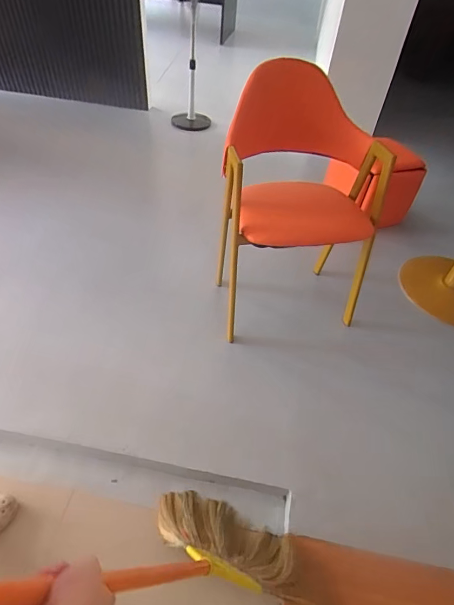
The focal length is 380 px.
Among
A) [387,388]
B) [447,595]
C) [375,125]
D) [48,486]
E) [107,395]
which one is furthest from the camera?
[375,125]

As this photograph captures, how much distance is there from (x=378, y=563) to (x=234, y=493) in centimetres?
38.3

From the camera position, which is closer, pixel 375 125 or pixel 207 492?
pixel 207 492

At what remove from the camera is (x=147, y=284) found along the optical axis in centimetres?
209.4

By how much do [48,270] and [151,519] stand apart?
1609 millimetres

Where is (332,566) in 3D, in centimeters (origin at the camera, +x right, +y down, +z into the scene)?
(25.3, 63.3, 90.5)

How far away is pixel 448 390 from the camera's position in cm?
134.8

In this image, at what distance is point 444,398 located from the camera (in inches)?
52.53

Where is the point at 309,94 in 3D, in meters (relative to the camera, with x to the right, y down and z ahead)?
(0.267, -0.668, 1.215)

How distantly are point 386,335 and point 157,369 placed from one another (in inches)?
41.40

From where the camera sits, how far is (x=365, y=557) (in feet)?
3.025

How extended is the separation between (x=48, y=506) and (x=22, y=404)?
123.7cm

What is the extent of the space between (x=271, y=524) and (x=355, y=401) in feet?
1.589

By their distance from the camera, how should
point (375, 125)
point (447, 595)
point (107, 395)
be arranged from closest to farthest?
point (447, 595)
point (107, 395)
point (375, 125)

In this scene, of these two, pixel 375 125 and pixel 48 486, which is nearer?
pixel 48 486

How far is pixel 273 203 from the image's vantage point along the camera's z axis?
115.1 cm

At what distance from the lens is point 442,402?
1327 mm

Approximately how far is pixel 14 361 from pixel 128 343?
2.172ft

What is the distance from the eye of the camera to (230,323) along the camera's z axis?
4.507ft

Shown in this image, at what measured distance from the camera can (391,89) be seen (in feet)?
7.156

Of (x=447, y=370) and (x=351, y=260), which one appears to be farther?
(x=351, y=260)

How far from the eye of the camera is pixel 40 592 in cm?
34.0

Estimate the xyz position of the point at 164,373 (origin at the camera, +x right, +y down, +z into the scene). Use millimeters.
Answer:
(-292, 332, 1766)
